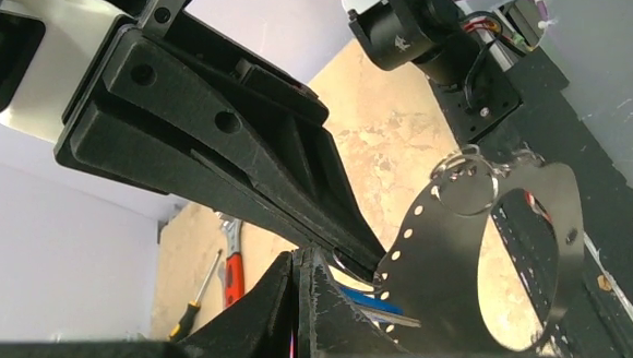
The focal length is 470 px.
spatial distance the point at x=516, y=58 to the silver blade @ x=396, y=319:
40.6 centimetres
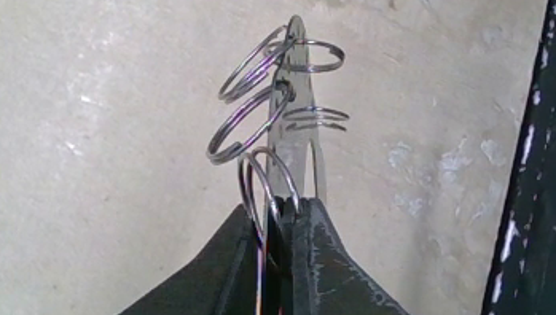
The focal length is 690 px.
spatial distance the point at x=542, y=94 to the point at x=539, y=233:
6.5 centimetres
